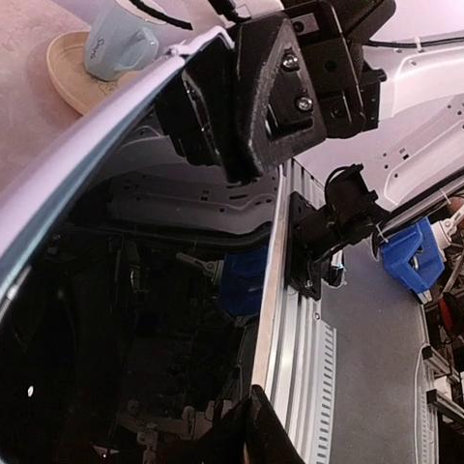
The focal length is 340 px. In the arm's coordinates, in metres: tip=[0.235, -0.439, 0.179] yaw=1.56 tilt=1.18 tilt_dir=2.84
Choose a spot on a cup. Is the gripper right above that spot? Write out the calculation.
Cup: at (122, 43)
Where the gripper would land: (203, 401)
Offset right in the image ≈ -0.044 m
Offset up in the image ≈ 0.379 m
Image right, in the arm's axes = (cos(yaw), sin(yaw)) = (cos(1.56), sin(1.56)) = (0.011, 1.000)
Image up, in the arm's axes = (-sin(yaw), cos(yaw)) = (-1.000, 0.011)
Move = offset right · image right + offset up · image up = -0.044 · (0.011, 1.000) + 0.379 · (-1.000, 0.011) = (-0.379, -0.040) m
Goal = tip + move = (0.235, -0.439) + (-0.379, -0.040) = (-0.144, -0.479) m
Length of the move = √((-0.379)² + (-0.040)²) = 0.381 m
Lined up (within 0.02 m)? 0.381 ≥ 0.02, so no
